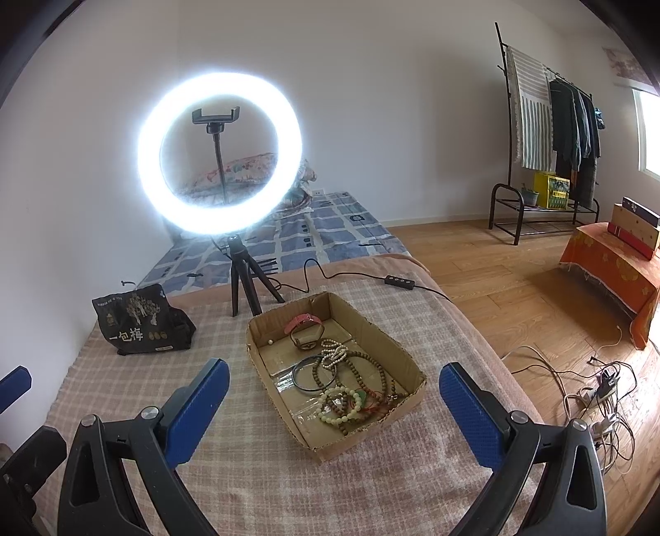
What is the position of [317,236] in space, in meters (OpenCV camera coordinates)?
(-0.055, -0.187, 0.940)

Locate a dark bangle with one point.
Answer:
(309, 371)

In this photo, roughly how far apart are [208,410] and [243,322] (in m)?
0.456

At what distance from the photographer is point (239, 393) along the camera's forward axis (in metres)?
0.361

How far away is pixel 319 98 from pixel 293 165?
1370mm

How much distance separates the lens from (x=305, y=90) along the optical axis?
124.6 centimetres

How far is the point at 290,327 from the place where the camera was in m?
0.406

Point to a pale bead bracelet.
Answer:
(345,408)

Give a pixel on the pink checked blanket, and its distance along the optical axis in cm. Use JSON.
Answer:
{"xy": [231, 454], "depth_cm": 26.9}

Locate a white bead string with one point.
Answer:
[334, 355]

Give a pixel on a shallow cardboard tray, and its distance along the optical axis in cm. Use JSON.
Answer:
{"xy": [410, 365], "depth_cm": 31.3}

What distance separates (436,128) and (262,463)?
2.012m

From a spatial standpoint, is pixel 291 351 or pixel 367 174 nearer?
pixel 291 351

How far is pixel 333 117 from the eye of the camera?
4.525 feet

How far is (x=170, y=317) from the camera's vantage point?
41.6cm

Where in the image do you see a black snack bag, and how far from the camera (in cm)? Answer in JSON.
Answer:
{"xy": [140, 322], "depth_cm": 42.1}

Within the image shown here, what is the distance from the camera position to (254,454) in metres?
0.269

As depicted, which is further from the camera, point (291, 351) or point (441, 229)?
point (441, 229)

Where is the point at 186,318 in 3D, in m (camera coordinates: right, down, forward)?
(-0.311, 0.067, 0.477)

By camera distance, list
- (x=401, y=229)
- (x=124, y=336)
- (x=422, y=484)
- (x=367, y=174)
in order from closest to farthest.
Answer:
(x=422, y=484) < (x=124, y=336) < (x=367, y=174) < (x=401, y=229)

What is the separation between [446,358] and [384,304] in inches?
7.31

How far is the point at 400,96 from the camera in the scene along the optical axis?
1322 millimetres

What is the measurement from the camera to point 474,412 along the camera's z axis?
0.072 meters
